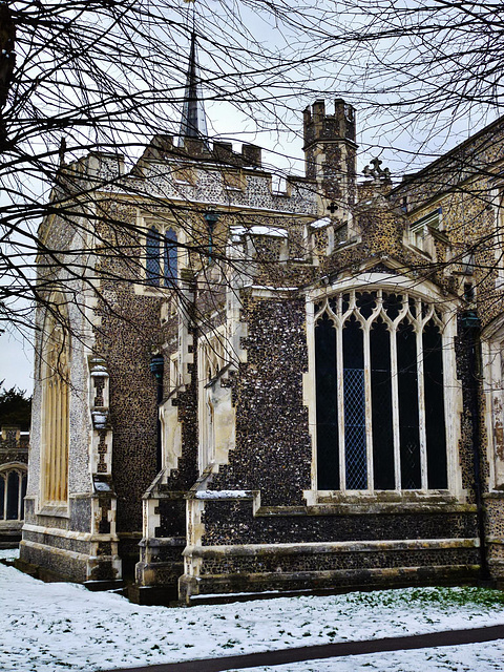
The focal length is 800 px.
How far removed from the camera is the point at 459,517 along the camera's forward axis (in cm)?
1224

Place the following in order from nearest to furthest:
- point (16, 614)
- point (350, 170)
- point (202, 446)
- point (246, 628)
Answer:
point (246, 628), point (16, 614), point (202, 446), point (350, 170)

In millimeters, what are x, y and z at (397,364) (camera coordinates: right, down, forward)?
(2265, 450, 12406)

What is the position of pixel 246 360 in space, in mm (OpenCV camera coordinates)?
(-85, 363, 11734)

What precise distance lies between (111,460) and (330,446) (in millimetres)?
5331

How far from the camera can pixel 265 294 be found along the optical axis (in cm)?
1196

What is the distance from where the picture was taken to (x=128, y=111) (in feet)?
16.7

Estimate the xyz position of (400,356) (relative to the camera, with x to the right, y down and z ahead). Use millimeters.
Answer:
(2327, 321, 12477)

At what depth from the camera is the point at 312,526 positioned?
37.8 ft

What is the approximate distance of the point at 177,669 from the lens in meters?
7.47

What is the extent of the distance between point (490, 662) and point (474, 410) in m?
5.88

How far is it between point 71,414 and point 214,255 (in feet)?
40.0

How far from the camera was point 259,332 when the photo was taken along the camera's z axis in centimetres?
1189

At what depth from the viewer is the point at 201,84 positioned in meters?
5.78

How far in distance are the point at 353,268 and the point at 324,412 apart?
226 cm

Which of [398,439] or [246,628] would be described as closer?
[246,628]

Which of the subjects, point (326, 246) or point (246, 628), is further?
point (326, 246)

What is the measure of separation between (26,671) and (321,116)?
46.0ft

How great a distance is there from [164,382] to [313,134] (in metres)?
6.82

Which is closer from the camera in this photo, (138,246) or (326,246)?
(138,246)

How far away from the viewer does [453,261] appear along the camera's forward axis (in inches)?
257

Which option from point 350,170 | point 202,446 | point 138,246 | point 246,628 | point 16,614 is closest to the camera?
point 138,246

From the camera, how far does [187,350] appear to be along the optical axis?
46.0 ft
